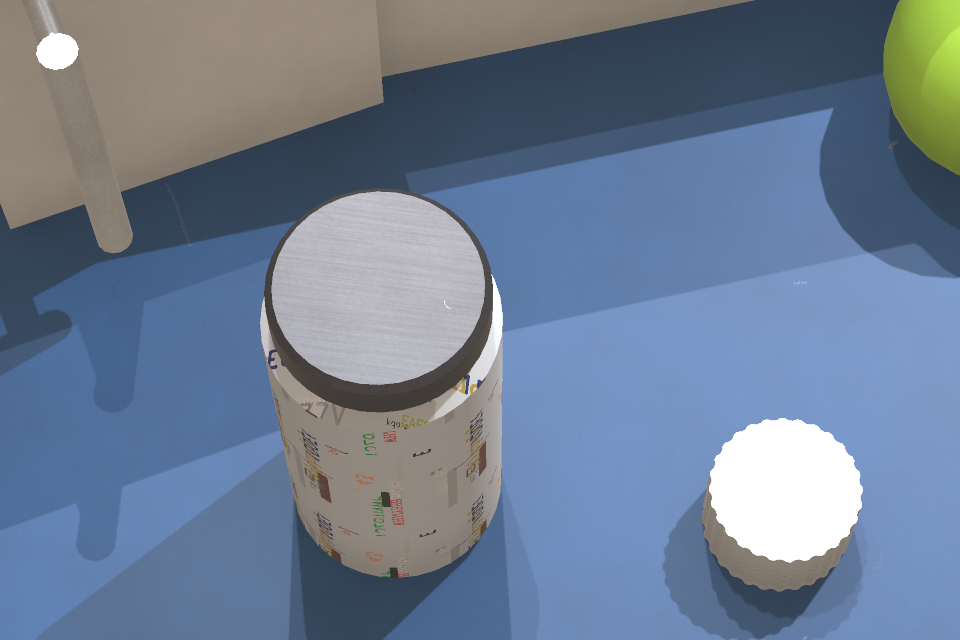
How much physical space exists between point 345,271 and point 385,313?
0.61 inches

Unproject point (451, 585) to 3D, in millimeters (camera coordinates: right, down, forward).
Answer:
(-8, 79, 738)

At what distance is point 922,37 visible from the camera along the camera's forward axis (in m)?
0.748

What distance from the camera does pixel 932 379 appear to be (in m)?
0.764

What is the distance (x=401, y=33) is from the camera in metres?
0.788

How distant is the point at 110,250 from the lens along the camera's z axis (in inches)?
29.36

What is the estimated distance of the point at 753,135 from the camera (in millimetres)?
800

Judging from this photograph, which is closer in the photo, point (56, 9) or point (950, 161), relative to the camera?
point (56, 9)

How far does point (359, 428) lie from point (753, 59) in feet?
0.806

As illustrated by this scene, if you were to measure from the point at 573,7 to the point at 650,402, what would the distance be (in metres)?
0.132

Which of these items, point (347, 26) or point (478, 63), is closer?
point (347, 26)

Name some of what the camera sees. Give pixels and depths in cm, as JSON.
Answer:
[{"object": "jar", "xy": [387, 379], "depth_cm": 61.3}]

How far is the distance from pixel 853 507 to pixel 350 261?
0.596 ft

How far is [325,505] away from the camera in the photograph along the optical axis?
69.3 centimetres

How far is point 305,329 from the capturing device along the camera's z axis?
2.029ft

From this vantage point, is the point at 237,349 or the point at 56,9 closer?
the point at 56,9

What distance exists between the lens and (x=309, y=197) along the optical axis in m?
0.791

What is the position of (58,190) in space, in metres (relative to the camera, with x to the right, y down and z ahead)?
(-0.131, -0.040, 0.774)
